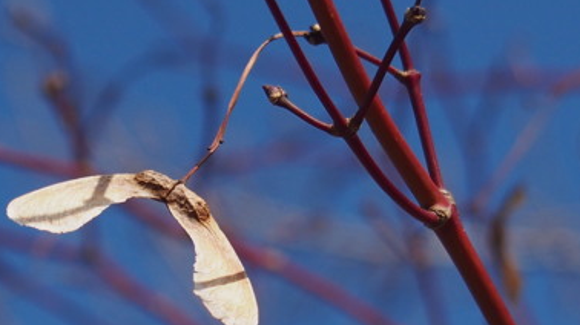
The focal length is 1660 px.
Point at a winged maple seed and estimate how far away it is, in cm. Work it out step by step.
Pixel: (181, 206)
Opposite edges: (28, 192), (250, 284)
Apparent span = √((250 - 28)² + (284 - 192)²) = 240 px
Physical span ≈ 4.4 cm
Depth = focal length × physical span / apparent span = 1660 × 4.4 / 240 = 30.4 cm
